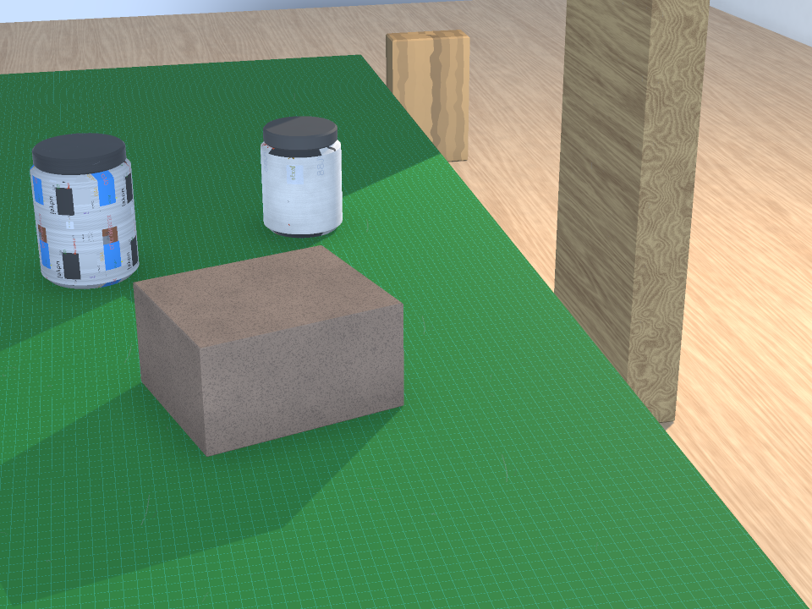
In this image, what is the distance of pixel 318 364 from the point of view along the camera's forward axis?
41.05 inches

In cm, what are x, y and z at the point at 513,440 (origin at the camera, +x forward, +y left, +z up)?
(104.6, -7.9, -9.9)

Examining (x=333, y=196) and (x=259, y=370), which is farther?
(x=333, y=196)

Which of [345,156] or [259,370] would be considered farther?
[345,156]

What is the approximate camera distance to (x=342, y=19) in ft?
17.89

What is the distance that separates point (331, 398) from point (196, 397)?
4.06 inches

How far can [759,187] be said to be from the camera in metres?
3.66

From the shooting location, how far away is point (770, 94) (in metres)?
4.47

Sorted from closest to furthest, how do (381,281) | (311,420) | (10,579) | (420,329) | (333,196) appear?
(10,579) < (311,420) < (420,329) < (381,281) < (333,196)

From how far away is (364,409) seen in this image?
1078 mm

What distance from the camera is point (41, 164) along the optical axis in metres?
1.27

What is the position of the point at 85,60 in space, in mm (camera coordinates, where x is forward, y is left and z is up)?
(4882, 1089, 830)

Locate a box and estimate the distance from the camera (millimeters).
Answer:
(269,347), 1017 millimeters

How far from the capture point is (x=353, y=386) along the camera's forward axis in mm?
1065

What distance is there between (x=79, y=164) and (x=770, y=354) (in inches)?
71.23

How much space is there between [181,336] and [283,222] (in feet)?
1.35

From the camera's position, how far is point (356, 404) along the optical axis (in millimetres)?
1073

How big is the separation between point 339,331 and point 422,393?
0.11m
